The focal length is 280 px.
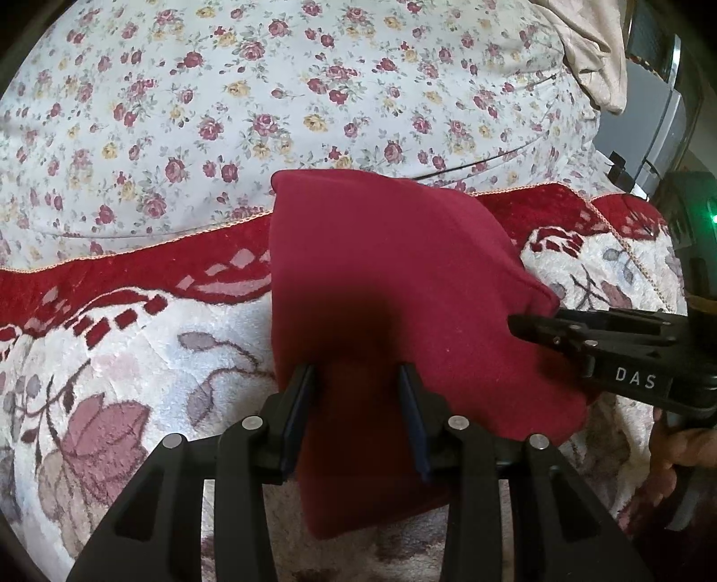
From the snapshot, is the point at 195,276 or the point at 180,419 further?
the point at 195,276

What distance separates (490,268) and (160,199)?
332 mm

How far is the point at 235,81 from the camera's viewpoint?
0.701 feet

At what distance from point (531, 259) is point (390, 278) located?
0.240m

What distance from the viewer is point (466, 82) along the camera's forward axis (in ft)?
1.029

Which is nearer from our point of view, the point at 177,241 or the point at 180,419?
the point at 180,419

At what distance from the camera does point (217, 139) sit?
233 mm

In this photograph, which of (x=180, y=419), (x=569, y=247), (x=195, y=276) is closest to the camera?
(x=180, y=419)

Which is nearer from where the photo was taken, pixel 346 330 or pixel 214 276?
pixel 346 330

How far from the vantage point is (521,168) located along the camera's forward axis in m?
0.369

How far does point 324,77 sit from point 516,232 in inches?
12.54

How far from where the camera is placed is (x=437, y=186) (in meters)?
0.343

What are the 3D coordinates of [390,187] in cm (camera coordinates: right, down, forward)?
(2.4, -8.6, 19.7)

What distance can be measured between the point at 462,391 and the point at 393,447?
4.3 centimetres

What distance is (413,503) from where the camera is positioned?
88mm

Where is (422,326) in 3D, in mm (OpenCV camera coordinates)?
(32, 13, 136)

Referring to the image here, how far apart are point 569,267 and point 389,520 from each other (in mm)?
333

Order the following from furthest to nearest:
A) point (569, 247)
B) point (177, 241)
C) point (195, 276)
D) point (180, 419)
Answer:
1. point (569, 247)
2. point (177, 241)
3. point (195, 276)
4. point (180, 419)

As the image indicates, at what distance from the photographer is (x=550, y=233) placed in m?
0.316

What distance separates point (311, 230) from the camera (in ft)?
0.545

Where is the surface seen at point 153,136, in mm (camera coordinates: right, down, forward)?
(-231, -184, 203)

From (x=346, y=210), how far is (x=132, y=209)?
0.861 feet

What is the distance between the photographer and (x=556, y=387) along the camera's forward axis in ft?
0.387
